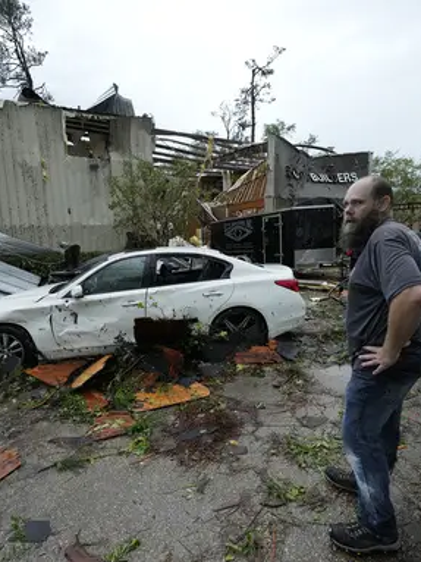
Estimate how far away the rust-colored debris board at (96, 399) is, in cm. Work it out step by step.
Edge pixels: (83, 400), (108, 400)
True size ≈ 25.1 cm
Size in the image = 108 − 83 = 25 px
Focal length ≈ 360 px
Distance = focal length × true size ÷ size in the image = 360 × 25.1 ÷ 25 = 361.4 cm
